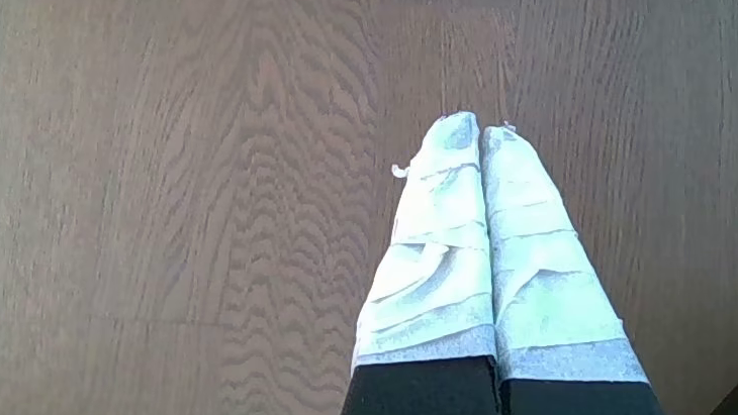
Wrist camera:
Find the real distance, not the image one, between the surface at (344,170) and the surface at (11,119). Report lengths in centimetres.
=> A string stretched from the surface at (344,170) to the surface at (11,119) would measure 35.2 centimetres.
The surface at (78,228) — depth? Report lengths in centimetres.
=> The range from the camera to the surface at (78,228) is 68.2 centimetres.
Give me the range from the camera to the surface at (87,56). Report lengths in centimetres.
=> The surface at (87,56) has a depth from the camera of 69.5 centimetres.
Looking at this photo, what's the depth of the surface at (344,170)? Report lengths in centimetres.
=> The estimated depth of the surface at (344,170) from the camera is 66.6 centimetres.
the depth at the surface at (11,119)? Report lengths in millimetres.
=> The surface at (11,119) lies at roughly 696 millimetres from the camera.
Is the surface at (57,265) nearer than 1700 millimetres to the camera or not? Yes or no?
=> Yes.
